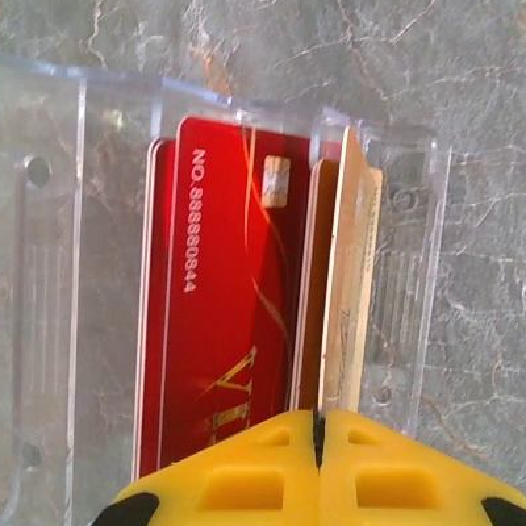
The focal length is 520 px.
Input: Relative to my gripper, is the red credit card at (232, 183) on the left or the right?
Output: Left
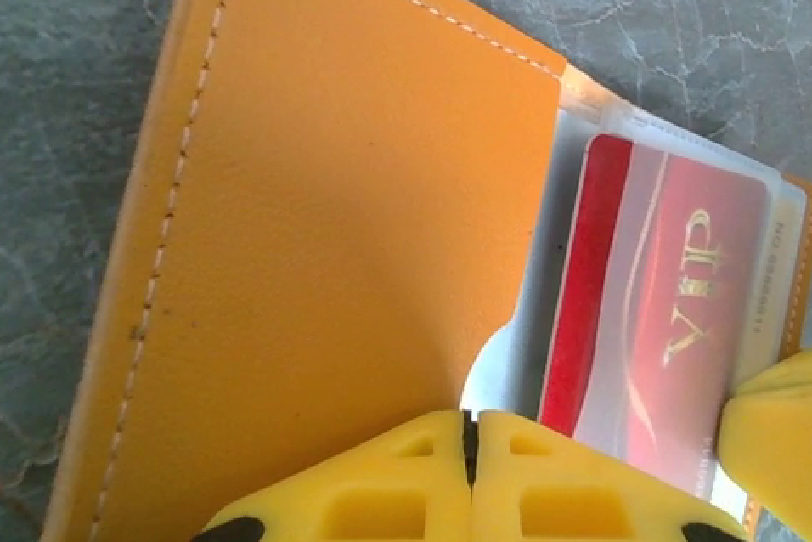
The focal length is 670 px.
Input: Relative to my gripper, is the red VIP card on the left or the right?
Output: Right
